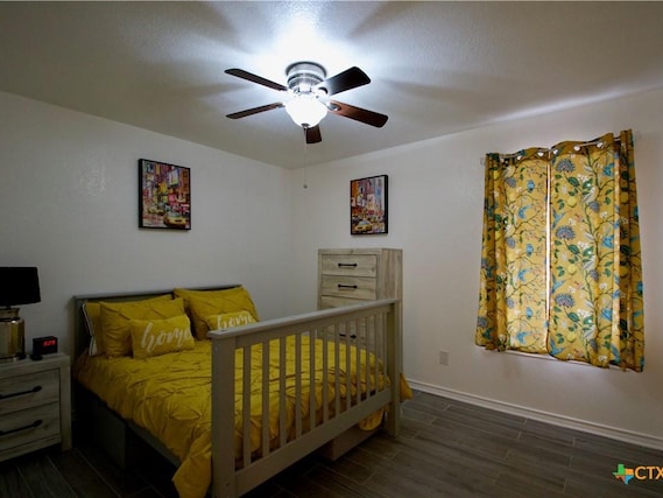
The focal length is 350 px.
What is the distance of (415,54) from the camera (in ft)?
6.10

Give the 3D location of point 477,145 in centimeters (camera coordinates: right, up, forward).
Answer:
(125, 89, 293)

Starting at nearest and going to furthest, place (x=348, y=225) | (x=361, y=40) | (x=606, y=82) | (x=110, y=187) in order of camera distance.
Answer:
(x=361, y=40), (x=606, y=82), (x=110, y=187), (x=348, y=225)

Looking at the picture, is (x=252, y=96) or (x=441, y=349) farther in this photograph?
(x=441, y=349)

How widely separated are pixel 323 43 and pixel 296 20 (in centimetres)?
21

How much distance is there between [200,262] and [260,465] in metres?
2.26

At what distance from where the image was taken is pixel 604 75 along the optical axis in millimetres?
2034

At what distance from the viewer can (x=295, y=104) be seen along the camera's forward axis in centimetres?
190

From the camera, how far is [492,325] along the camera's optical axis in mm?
2720

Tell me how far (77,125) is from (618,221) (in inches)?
153

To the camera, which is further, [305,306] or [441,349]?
[305,306]

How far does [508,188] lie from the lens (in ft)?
8.90

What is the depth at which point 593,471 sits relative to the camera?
6.47 feet

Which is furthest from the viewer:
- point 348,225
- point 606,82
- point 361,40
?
point 348,225

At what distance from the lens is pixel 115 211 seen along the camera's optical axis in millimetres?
2875

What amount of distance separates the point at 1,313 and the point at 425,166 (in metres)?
3.34

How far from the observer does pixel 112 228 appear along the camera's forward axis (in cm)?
286

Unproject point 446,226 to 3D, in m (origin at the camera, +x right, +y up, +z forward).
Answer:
(1.04, 0.20, 3.09)

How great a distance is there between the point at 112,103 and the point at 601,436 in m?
4.13

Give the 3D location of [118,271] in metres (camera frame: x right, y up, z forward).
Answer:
(-1.74, -0.18, 2.89)

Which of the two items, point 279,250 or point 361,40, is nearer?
point 361,40

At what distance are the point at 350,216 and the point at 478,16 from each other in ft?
7.83

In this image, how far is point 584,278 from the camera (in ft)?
7.75
